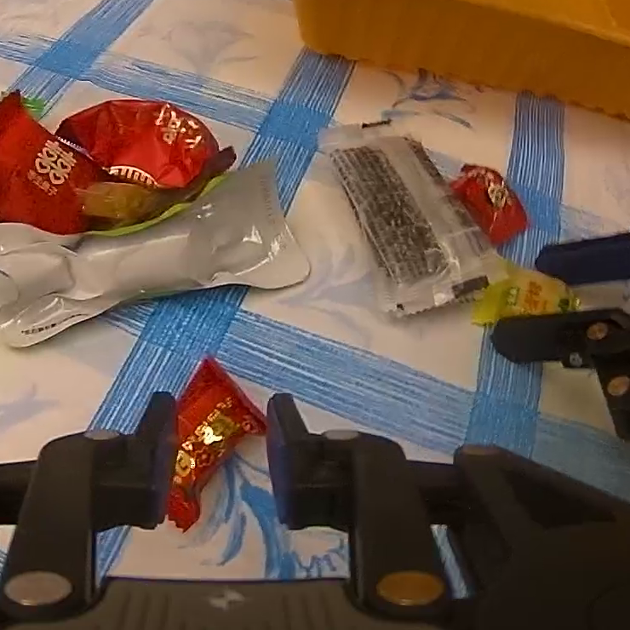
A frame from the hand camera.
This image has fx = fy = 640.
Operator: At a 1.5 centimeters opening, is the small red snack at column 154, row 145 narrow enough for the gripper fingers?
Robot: No.
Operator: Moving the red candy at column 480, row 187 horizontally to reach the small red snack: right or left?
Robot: Left.
